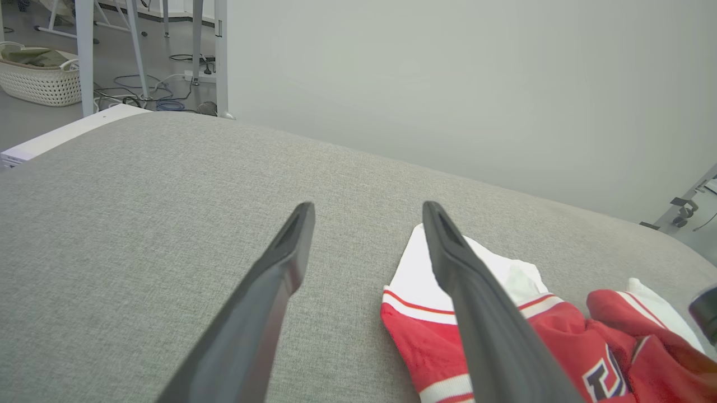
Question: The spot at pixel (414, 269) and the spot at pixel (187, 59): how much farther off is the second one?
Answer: around 1.513 metres

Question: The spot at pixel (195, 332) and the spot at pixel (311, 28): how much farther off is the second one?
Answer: around 0.397 metres

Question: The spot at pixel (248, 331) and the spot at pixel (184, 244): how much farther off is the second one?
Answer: around 0.160 metres

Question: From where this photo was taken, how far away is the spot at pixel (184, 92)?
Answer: around 1.346 metres

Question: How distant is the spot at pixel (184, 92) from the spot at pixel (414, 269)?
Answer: around 1.538 metres

